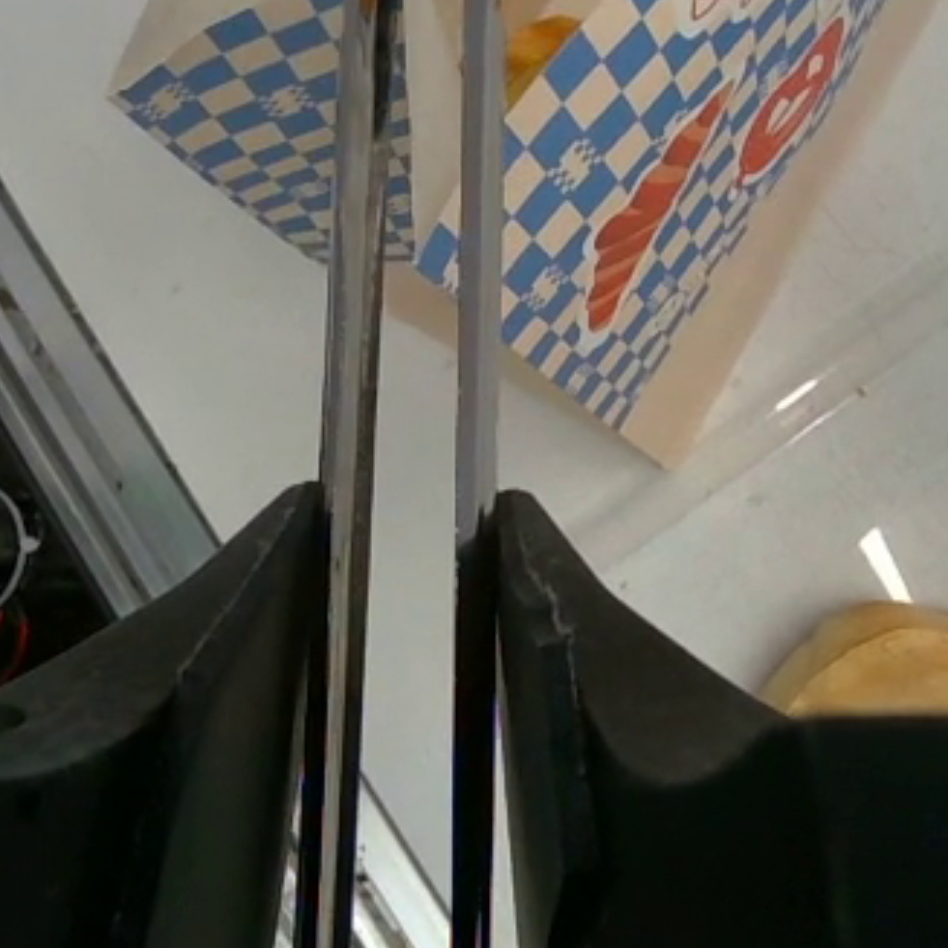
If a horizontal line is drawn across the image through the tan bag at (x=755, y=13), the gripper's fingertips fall below it.
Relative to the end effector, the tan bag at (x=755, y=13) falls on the right.
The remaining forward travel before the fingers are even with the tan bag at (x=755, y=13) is 15.3 cm.
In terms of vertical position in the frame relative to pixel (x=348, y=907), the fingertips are further up.
